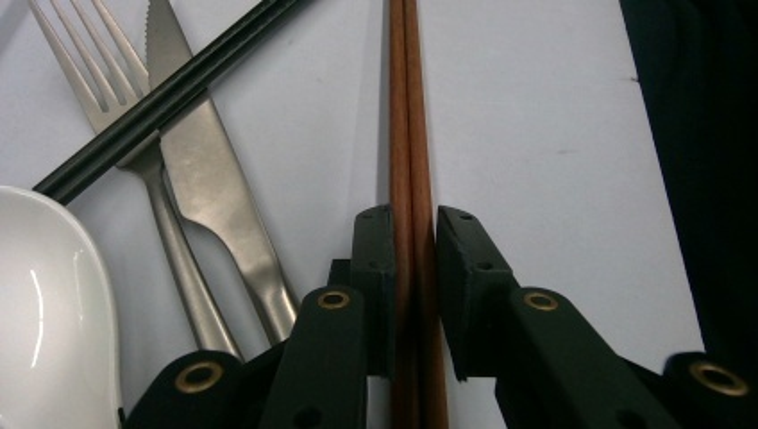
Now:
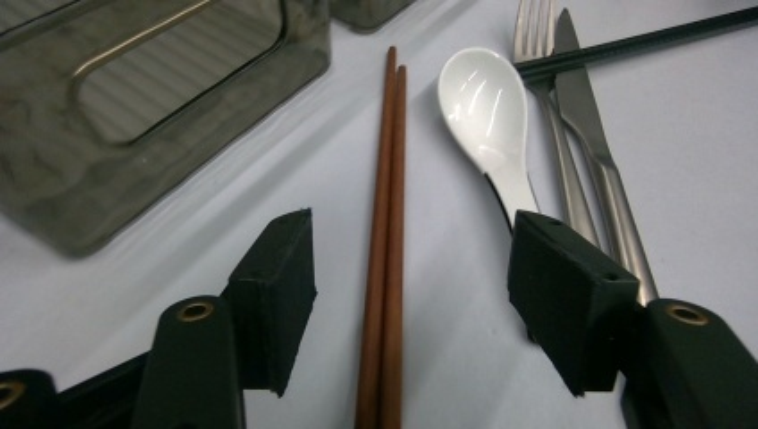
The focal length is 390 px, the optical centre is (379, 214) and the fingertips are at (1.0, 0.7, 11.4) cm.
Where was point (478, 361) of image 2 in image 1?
out of view
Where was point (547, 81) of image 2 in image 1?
[153, 150]
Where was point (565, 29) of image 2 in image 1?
[163, 22]
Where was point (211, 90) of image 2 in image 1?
out of view
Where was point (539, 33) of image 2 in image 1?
[111, 59]
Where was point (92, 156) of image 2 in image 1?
out of view
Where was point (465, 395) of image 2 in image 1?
out of view
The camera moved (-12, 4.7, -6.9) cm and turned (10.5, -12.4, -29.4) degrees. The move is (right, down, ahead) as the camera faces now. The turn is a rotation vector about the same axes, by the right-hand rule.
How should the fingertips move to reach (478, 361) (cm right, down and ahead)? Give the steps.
In image 1: out of view, so can't triangulate
Estimated depth ≈ 13.1 cm
Right of the camera = (x − centre x) × depth / focal length = (478 − 379) × 13.1 / 390 = 3.3 cm
Down from the camera = (y − centre y) × depth / focal length = (361 − 214) × 13.1 / 390 = 4.9 cm
Offset = (right, down, depth) − fingertips = (3.3, 4.9, 13.1) − (1.0, 0.7, 11.4) = (2.3, 4.2, 1.7) cm
Between the fingers? no
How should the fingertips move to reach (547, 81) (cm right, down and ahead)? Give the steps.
In image 1: (153, 150)
Lens distortion: small
Corrected for the turn = (153, 150) rotated by (-10.5, 12.4, 29.4) degrees = (292, 151)
Disparity in x = 292 − 547 = -255 px
Pixels from centre = 292 − 379 = -87 px
Depth = (focal length × move right − pixels from centre × move ahead) / disparity = (390 × (-12) − (-87) × (-6.9)) / (-255) = (-4680 − 600.3) / (-255) = -5280.3 / (-255) = 20.7 cm
Right of the camera = (x − centre x) × depth / focal length = (547 − 379) × 20.7 / 390 = 8.9 cm
Down from the camera = (y − centre y) × depth / focal length = (81 − 214) × 20.7 / 390 = -7.1 cm
Offset = (right, down, depth) − fingertips = (8.9, -7.1, 20.7) − (1.0, 0.7, 11.4) = (7.9, -7.8, 9.3) cm
Between the fingers? no
